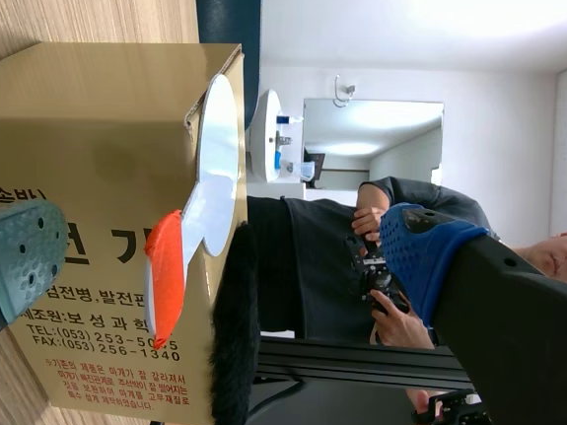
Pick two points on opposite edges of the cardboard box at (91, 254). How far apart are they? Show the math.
Actual span ≈ 19.4 cm
Edges: (91, 44), (91, 409)
Span in pixels = 409 - 44 = 365 px
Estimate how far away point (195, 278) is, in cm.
14.6
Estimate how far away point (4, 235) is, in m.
0.087
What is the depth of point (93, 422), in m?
0.281
